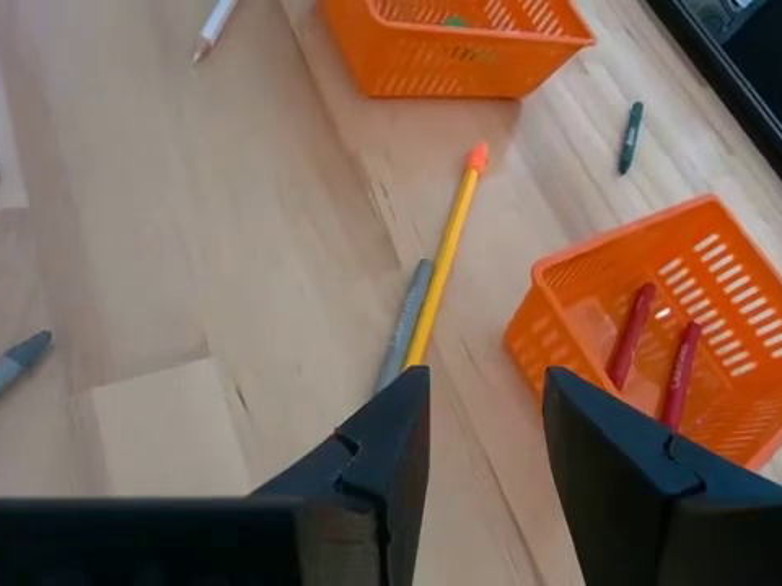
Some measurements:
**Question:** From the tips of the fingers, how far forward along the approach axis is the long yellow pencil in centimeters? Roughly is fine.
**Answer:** 22 cm

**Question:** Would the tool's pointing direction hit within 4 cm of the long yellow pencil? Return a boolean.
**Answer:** true

